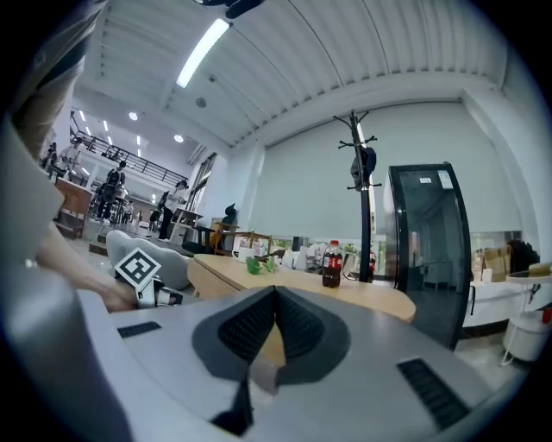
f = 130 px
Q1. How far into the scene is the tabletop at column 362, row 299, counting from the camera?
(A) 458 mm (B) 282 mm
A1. B

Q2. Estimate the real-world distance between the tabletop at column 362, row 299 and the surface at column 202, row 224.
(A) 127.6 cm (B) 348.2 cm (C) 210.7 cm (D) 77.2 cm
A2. B

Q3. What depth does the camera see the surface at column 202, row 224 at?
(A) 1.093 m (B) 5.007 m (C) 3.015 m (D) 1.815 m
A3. C

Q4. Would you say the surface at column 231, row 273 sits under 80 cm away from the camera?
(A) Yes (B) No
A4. A

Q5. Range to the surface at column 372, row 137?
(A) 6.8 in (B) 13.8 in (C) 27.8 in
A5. C

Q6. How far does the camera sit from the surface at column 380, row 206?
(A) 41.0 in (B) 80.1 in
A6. A

